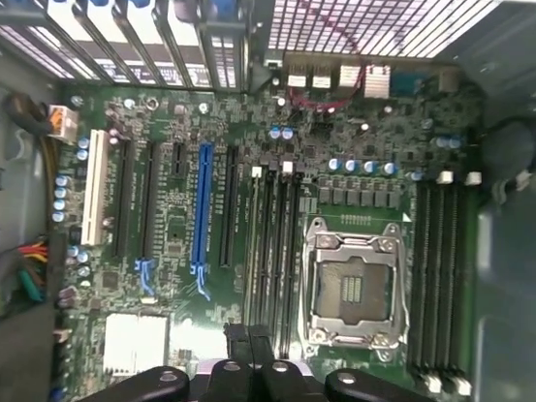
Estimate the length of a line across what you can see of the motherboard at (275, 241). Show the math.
Actual span ≈ 30.5 cm
Edge pixels: (69, 239), (473, 243)
Span in the image = sqrt((473 - 69)^2 + (243 - 239)^2) = 404 px
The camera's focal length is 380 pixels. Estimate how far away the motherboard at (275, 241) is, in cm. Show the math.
Distance from the camera = focal length * actual span / span in the image = 380 * 30.5 / 404 = 28.7 cm
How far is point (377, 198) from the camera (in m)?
0.283
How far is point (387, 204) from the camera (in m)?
0.286
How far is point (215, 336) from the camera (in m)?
0.287
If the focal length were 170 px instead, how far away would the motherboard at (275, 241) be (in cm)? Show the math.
Distance from the camera = focal length * actual span / span in the image = 170 * 30.5 / 404 = 12.8 cm
